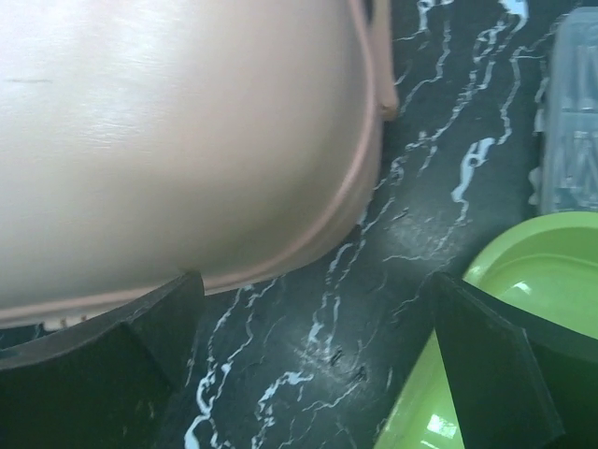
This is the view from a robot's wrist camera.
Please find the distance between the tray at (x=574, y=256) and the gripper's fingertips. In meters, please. 0.199
